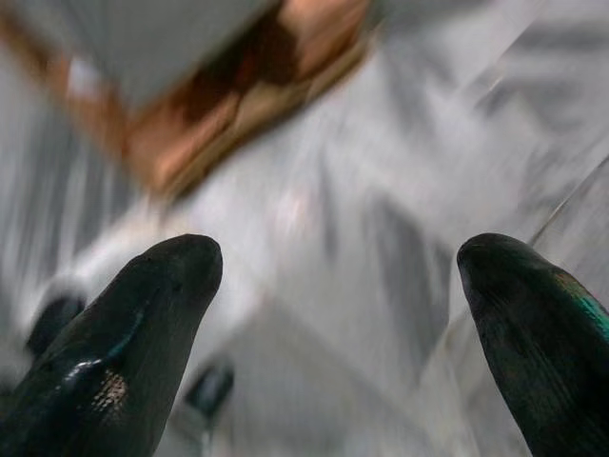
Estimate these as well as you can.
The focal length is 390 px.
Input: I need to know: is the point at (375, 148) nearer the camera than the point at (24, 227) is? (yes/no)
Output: no
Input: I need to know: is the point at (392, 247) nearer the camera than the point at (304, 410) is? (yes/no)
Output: no
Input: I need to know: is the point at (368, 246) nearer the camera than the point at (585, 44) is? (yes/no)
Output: yes
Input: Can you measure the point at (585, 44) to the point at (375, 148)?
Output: 671 millimeters
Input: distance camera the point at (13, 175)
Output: 714 millimeters
